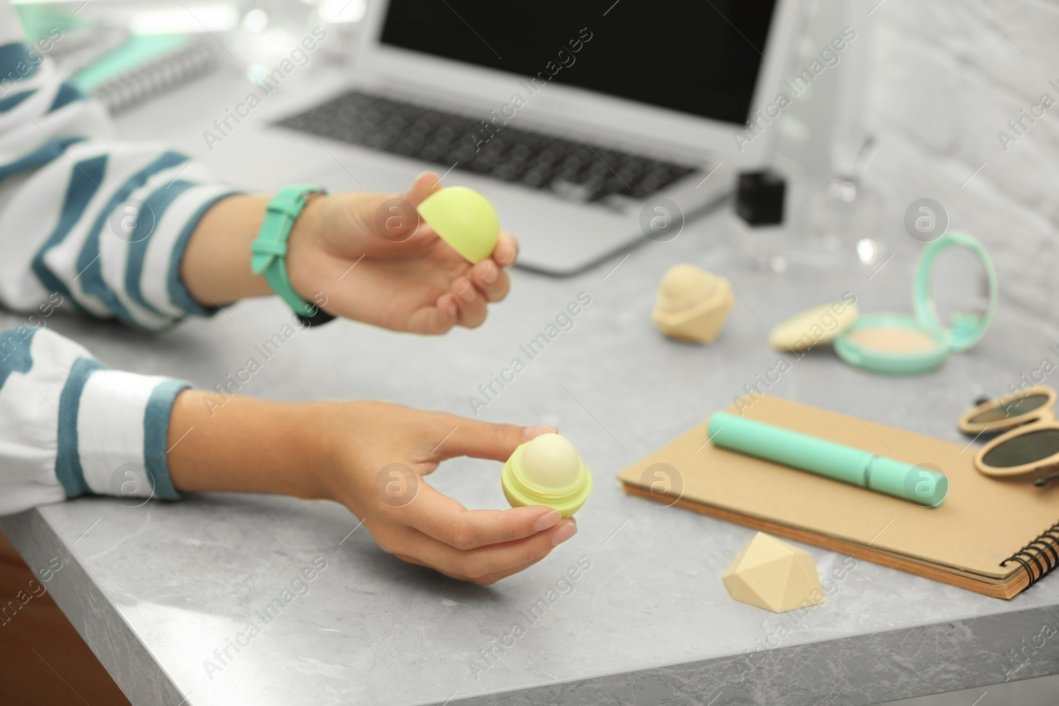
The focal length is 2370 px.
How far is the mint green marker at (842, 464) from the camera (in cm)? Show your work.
Opposite edges: (707, 426), (947, 492)
Real span parallel to the image plane ≈ 12.9 cm
Span in the image = √((947 - 707)² + (492 - 426)²) = 249 px
Depth = focal length × real span / span in the image = 2370 × 12.9 / 249 = 122.8 cm
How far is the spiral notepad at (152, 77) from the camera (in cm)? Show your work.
Opposite edges: (85, 92), (205, 39)
Real span parallel to the image plane ≈ 9.6 cm
Span in the image = √((205 - 85)² + (92 - 39)²) = 131 px
Depth = focal length × real span / span in the image = 2370 × 9.6 / 131 = 173.7 cm
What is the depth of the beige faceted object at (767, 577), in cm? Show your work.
Opposite edges: (722, 577), (818, 577)
Real span parallel to the image plane ≈ 4.7 cm
Span in the image = 818 - 722 = 96 px
Depth = focal length × real span / span in the image = 2370 × 4.7 / 96 = 116.0 cm
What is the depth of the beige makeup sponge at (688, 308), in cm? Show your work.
Opposite edges: (658, 290), (726, 319)
Real span parallel to the image plane ≈ 4.3 cm
Span in the image = √((726 - 658)² + (319 - 290)²) = 74 px
Depth = focal length × real span / span in the image = 2370 × 4.3 / 74 = 137.7 cm
